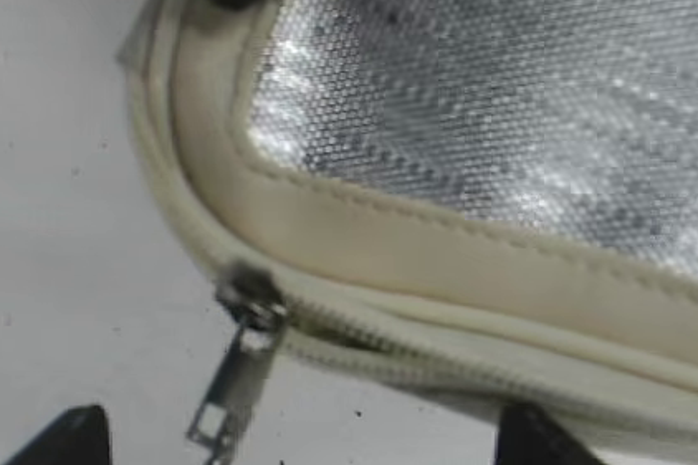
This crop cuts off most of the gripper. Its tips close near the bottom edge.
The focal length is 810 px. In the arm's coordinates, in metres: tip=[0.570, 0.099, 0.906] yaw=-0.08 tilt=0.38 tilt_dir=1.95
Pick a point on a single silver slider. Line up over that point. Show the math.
Single silver slider: at (250, 290)
Going straight down, the gripper lands at: (365, 336)
Error right in the picture ≈ -0.006 m
Error up in the picture ≈ 0.025 m
Picture right, in the arm's axes = (cos(yaw), sin(yaw)) = (cos(-0.08), sin(-0.08)) = (0.997, -0.080)
Picture up, in the arm's axes = (-sin(yaw), cos(yaw)) = (0.080, 0.997)
Move = error right × picture right + error up × picture up = -0.006 × (0.997, -0.080) + 0.025 × (0.080, 0.997) = (-0.004, 0.025) m
New position = tip + move = (0.570, 0.099) + (-0.004, 0.025) = (0.566, 0.124) m
Length of the move = √((-0.004)² + 0.025²) = 0.025 m
Lined up to begin with (within 0.02 m)? 0.025 ≥ 0.02, so no
